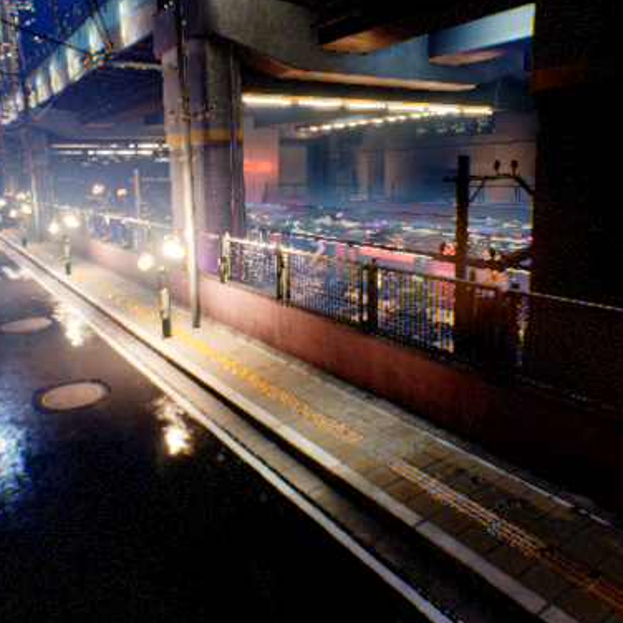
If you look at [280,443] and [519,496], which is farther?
[280,443]

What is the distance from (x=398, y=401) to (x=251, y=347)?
4.02m

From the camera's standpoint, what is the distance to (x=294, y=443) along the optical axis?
7.70 m

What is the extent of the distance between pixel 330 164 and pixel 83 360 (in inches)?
2018

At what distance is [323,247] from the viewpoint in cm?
4651

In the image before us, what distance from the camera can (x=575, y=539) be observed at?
19.4ft

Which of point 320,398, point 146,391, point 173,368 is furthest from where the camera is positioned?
point 173,368

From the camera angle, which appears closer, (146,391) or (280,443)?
(280,443)

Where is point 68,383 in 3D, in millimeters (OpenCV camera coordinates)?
(-4787, 1396, 10266)

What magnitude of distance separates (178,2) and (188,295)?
7484 mm

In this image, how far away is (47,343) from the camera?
12.6 m

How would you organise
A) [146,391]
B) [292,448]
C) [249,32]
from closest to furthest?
[292,448], [146,391], [249,32]

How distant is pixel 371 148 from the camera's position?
228 ft

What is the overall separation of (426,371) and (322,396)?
1931 millimetres

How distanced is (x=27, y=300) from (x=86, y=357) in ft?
22.6

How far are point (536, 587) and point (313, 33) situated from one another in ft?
54.7

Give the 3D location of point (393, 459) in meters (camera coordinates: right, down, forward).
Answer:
(1.04, 1.91, 7.31)

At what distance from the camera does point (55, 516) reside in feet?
21.1

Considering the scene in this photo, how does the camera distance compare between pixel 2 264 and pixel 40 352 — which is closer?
pixel 40 352

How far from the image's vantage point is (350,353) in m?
9.46

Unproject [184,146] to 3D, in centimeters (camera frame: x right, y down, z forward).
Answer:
(-298, -386, 1186)

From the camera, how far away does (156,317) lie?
45.9 ft

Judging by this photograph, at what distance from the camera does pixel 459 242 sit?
32.0 feet
